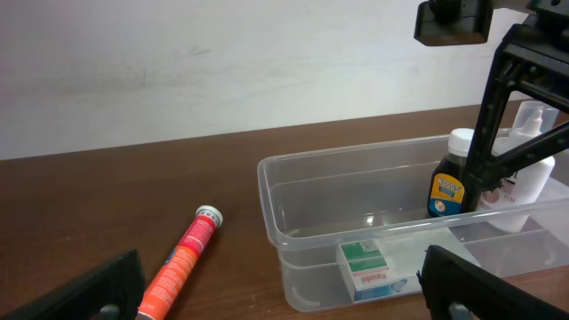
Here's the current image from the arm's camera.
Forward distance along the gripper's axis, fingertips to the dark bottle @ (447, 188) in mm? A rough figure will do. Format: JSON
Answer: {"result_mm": 208}
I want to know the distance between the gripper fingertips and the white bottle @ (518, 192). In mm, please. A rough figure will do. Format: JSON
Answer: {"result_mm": 325}
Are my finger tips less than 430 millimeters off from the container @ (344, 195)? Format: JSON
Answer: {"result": true}
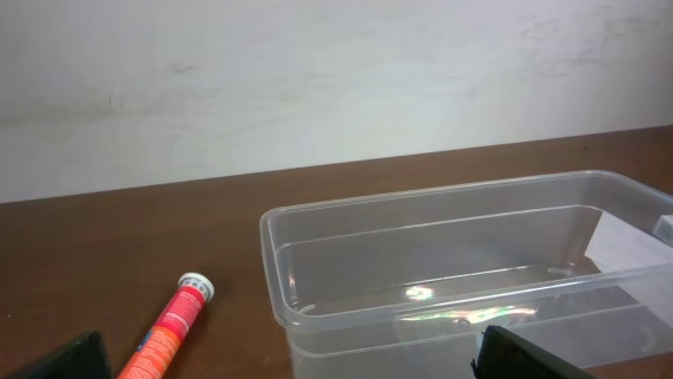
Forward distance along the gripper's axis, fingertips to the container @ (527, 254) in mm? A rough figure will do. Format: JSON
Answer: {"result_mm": 248}
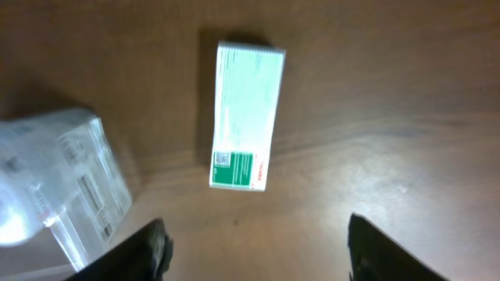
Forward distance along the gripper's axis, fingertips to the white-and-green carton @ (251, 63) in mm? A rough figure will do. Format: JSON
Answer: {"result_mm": 132}
